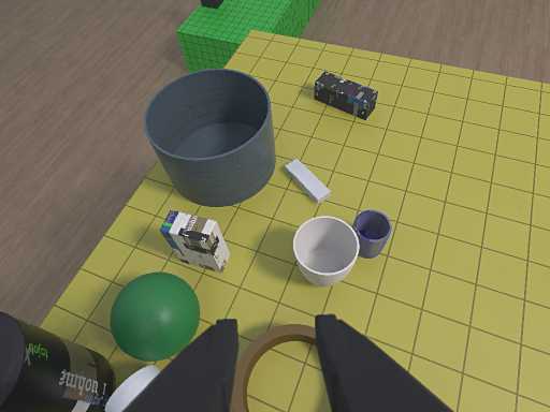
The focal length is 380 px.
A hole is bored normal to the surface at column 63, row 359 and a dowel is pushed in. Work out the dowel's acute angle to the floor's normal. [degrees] 90
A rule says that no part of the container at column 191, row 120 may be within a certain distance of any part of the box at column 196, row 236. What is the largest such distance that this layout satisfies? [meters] 0.04
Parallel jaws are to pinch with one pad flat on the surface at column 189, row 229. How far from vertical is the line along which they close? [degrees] 0
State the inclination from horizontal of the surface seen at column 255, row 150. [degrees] 90
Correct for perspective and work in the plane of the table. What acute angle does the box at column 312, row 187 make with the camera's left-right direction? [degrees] 54
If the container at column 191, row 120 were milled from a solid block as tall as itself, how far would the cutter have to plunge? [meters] 0.07
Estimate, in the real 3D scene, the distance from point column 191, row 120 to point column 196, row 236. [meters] 0.18
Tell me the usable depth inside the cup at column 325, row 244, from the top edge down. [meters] 0.05
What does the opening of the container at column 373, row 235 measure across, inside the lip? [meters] 0.03
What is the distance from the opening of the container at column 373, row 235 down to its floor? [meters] 0.03
